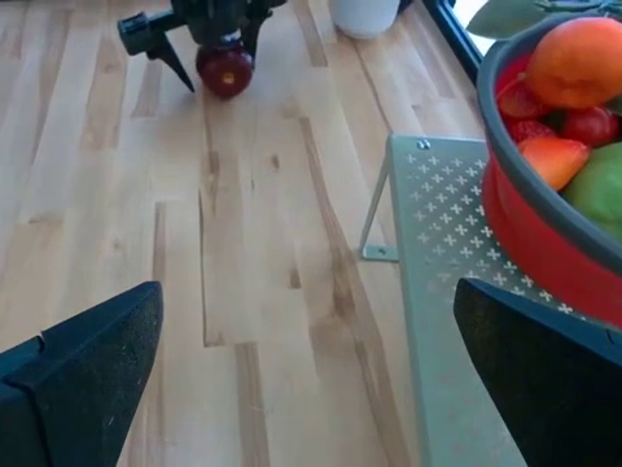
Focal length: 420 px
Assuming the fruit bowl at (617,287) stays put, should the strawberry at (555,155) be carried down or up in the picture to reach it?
down
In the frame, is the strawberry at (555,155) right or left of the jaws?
right
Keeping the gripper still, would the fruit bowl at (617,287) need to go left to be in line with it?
yes
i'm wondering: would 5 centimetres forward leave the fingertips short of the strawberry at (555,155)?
yes
